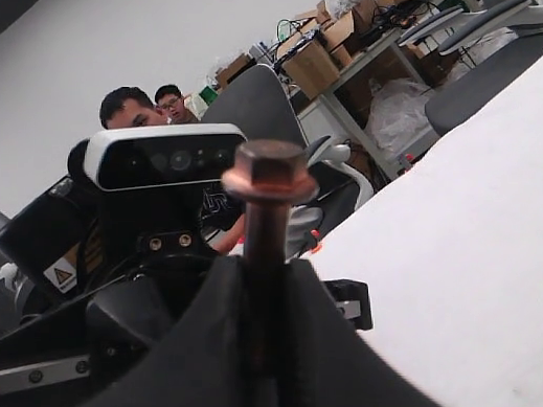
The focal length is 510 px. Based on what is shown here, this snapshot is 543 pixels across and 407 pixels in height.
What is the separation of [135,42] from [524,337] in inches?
138.75

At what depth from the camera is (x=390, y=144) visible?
2.262 metres

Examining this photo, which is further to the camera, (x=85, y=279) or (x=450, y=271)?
(x=450, y=271)

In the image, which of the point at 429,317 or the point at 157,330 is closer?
the point at 157,330

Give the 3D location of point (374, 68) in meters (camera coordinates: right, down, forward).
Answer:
(0.501, -0.660, 2.473)

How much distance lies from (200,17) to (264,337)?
3.636 m

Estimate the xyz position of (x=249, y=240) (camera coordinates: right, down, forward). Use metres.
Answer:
(-0.005, 0.008, 0.108)

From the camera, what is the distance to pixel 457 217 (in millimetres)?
537

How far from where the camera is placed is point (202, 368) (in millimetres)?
77

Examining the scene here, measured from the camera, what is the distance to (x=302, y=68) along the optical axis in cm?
193.3

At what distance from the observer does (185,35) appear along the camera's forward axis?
347.8cm

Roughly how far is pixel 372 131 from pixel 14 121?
8.341 ft

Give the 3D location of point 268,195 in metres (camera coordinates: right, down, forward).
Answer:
(-0.001, -0.002, 0.103)

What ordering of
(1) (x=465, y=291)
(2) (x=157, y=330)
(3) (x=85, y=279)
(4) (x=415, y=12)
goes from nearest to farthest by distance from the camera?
(2) (x=157, y=330), (3) (x=85, y=279), (1) (x=465, y=291), (4) (x=415, y=12)

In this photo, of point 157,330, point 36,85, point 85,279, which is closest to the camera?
point 157,330

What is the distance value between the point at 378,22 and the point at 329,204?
0.755 metres

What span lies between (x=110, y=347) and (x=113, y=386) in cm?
8.0

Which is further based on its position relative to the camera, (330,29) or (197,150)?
(330,29)

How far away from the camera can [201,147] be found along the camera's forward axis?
192 millimetres

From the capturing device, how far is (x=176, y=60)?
350.1 cm

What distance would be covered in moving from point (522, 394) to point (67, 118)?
362.7cm

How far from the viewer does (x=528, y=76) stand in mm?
678

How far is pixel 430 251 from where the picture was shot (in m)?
0.523
